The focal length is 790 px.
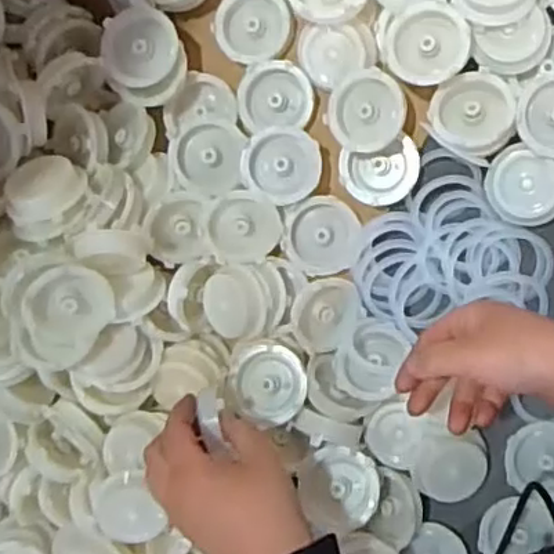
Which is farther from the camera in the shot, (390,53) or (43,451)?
(43,451)

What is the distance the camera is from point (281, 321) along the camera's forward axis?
59.9 centimetres

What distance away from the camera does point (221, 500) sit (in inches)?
19.69

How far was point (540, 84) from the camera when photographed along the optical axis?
20.49 inches

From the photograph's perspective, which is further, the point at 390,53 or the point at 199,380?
the point at 199,380

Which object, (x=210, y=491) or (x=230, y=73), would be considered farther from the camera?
(x=230, y=73)

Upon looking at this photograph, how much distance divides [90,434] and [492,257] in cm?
32.4

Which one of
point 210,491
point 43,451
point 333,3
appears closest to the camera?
point 210,491

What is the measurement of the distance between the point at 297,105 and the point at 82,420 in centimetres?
28.7

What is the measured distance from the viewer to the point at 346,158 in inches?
22.92

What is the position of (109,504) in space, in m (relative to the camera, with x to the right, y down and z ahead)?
(-0.118, 0.162, 0.593)

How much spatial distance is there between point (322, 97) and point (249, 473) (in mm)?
275

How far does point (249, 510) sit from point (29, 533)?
0.809 ft

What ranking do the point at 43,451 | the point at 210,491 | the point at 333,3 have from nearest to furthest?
the point at 210,491
the point at 333,3
the point at 43,451

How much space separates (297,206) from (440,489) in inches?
9.08

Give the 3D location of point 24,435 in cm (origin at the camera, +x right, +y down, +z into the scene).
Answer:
(-18.5, 11.6, 61.6)

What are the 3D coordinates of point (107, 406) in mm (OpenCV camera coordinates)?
(-124, 95, 608)

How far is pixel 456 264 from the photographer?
572mm

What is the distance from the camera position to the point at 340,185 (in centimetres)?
58.8

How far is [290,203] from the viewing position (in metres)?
0.58

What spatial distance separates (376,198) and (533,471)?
0.766 feet

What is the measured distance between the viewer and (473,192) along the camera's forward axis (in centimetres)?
56.8

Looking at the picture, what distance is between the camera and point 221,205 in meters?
0.59
